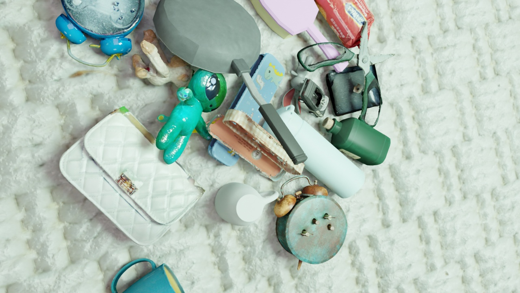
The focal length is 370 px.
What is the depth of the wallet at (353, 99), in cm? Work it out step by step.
Endpoints: (329, 93), (378, 84)
Physical size ≈ 10.0 cm
Size in the image = √((378 − 329)² + (93 − 84)²) = 50 px
Distance from the camera = focal length × physical size / size in the image = 370 × 10.0 / 50 = 74.0 cm
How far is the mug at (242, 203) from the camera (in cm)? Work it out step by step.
Endpoints: (215, 196), (278, 196)
Physical size ≈ 10.6 cm
Size in the image = 278 − 215 = 63 px
Distance from the camera = focal length × physical size / size in the image = 370 × 10.6 / 63 = 62.3 cm
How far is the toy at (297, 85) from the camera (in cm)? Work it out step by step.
Endpoints: (309, 56), (296, 112)
Physical size ≈ 10.7 cm
Size in the image = √((309 − 296)² + (112 − 56)²) = 57 px
Distance from the camera = focal length × physical size / size in the image = 370 × 10.7 / 57 = 69.5 cm
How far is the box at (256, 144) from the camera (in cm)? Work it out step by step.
Endpoints: (217, 115), (295, 174)
Physical size ≈ 16.3 cm
Size in the image = √((295 − 217)² + (174 − 115)²) = 98 px
Distance from the camera = focal length × physical size / size in the image = 370 × 16.3 / 98 = 61.5 cm
